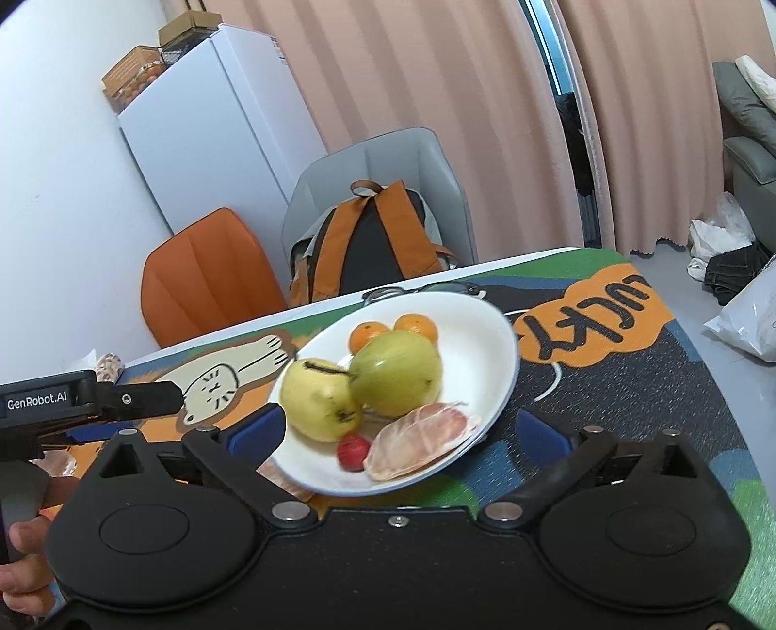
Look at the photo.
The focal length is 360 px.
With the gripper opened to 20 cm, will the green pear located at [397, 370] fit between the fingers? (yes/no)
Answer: yes
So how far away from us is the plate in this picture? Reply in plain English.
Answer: Depth: 28.4 cm.
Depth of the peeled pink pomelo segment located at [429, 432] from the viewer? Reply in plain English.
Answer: The peeled pink pomelo segment located at [429, 432] sits about 21.4 cm away.
